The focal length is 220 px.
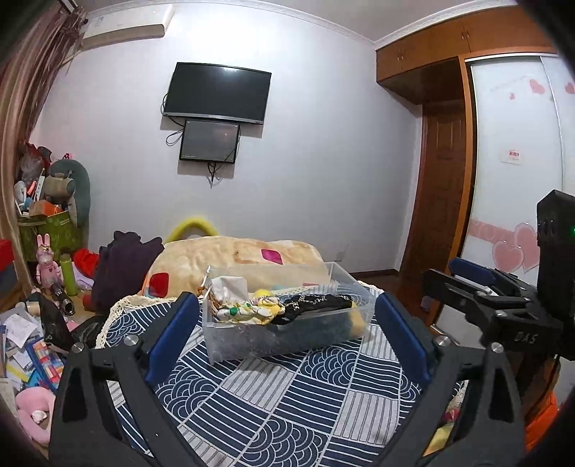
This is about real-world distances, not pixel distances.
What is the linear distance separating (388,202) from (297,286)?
1.979 metres

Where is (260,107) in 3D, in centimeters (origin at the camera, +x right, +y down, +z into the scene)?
(-20.0, -88.6, 139.1)

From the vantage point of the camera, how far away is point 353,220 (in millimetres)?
1987

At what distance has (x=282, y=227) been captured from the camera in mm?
1762

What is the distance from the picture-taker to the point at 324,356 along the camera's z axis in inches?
11.08

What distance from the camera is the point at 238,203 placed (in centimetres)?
159.2

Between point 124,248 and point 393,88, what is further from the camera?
point 393,88

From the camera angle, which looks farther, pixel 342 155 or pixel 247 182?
pixel 342 155

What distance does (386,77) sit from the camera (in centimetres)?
156.4

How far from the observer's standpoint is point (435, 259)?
72.31 inches

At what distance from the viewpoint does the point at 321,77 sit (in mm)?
1523

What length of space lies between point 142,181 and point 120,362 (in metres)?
1.631

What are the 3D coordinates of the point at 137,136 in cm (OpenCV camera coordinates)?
(-106.9, -68.0, 118.8)

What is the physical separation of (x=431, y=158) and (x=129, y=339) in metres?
2.546

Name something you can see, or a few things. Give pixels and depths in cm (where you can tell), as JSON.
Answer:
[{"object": "clear plastic bin", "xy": [345, 287]}, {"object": "blue patterned tablecloth", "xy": [273, 402], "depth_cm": 20.2}, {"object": "floral cloth", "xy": [248, 309], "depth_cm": 24.3}, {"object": "beige quilt", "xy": [237, 255], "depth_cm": 81.6}, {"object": "white cloth", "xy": [230, 286], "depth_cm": 33.8}, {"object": "TV", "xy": [216, 93], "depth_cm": 125.0}]

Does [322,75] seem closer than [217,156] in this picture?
No

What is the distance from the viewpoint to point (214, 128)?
1316 mm

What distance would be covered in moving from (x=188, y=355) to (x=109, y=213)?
1578mm
